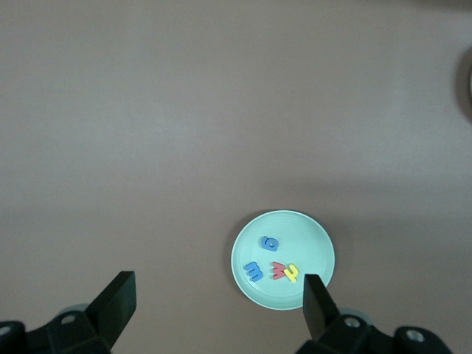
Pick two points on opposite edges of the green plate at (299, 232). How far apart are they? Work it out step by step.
True size: about 20.0 cm
Edges: (243, 292), (321, 225)
Size in pixels = sqrt((321 - 243)^2 + (292 - 225)^2) = 103 px
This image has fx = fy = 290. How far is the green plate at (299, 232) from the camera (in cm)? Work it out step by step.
Depth = focal length * true size / size in pixels = 290 * 20.0 / 103 = 56.3 cm
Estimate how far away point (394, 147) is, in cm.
56.0
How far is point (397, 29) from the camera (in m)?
0.54
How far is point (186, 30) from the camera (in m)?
0.54
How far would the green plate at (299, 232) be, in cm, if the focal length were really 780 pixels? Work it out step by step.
Depth = focal length * true size / size in pixels = 780 * 20.0 / 103 = 151.5 cm
